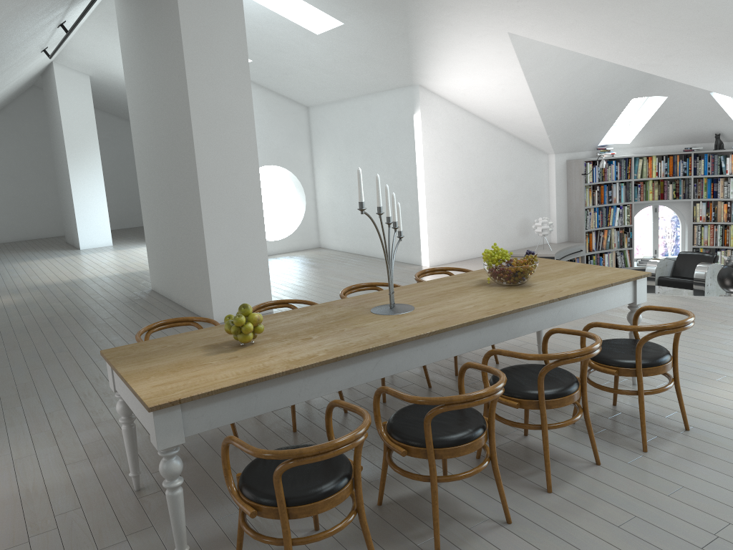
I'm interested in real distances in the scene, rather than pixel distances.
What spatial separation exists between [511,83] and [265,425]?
5.57 metres

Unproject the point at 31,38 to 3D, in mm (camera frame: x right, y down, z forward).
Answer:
(-3805, -2468, 7199)

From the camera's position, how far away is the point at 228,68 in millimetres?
6745

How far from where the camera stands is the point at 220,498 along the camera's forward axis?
11.0 feet

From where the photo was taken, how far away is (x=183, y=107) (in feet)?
22.1

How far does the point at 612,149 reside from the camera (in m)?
10.8

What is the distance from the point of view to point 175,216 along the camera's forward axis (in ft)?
24.9

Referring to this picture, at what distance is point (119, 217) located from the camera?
18684 mm

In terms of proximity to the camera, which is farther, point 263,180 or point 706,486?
point 263,180

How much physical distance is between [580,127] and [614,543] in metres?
8.01

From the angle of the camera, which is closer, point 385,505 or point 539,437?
point 385,505

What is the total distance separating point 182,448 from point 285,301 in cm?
122

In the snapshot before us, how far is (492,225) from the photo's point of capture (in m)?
9.94

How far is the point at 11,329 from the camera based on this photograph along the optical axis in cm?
738

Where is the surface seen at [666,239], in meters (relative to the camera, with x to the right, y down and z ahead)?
(12.35, -0.67, 26.09)

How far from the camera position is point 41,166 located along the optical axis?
57.3 ft

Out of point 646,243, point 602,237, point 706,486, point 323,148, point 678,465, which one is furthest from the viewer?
point 646,243

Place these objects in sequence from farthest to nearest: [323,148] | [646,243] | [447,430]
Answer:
[646,243]
[323,148]
[447,430]

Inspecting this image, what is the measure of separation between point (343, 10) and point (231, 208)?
2.60 metres

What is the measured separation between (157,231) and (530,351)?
209 inches

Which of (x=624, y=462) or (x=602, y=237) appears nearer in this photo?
(x=624, y=462)

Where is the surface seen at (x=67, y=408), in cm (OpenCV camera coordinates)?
(-225, 115, 477)

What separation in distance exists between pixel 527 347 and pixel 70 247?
12.8 meters
